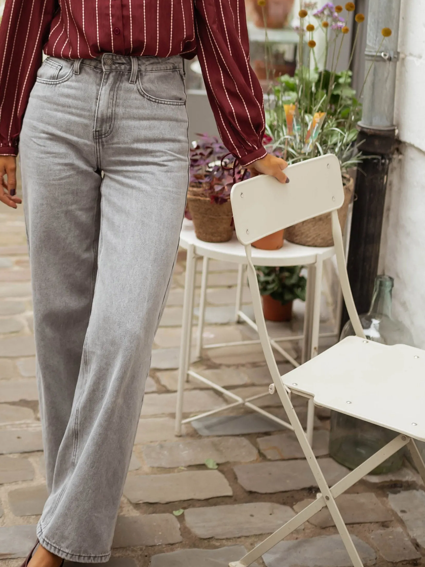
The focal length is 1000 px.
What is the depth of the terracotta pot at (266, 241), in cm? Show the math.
Opposite edges: (252, 244), (285, 230)
Real size: about 12.4 cm
Apparent size = sqrt((285 - 252)^2 + (244 - 230)^2) = 36 px
Depth = focal length * real size / apparent size = 1000 * 12.4 / 36 = 344.4 cm
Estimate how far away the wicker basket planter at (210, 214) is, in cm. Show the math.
Opposite edges: (203, 188), (203, 241)
Real size: about 18.1 cm
Apparent size = 241 - 188 = 53 px
Depth = focal length * real size / apparent size = 1000 * 18.1 / 53 = 341.5 cm
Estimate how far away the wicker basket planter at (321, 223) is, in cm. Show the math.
Opposite edges: (287, 241), (353, 180)
Real size: about 31.6 cm
Apparent size = sqrt((353 - 287)^2 + (241 - 180)^2) = 90 px
Depth = focal length * real size / apparent size = 1000 * 31.6 / 90 = 351.1 cm
